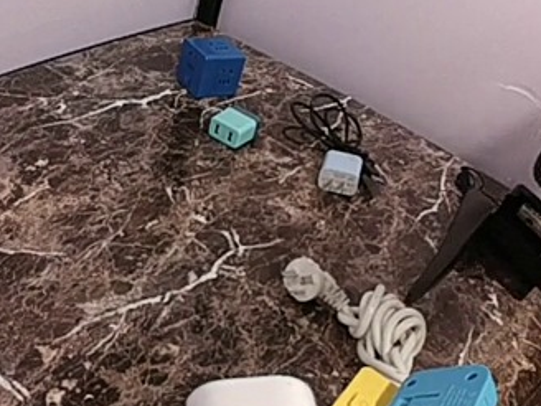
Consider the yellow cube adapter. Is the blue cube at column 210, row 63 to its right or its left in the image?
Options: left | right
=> left
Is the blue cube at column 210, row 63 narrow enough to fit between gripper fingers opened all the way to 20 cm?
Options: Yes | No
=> Yes
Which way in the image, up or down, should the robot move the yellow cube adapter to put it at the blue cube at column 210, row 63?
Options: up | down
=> up
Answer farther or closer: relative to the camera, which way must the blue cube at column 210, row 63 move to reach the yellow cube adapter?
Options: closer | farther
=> closer
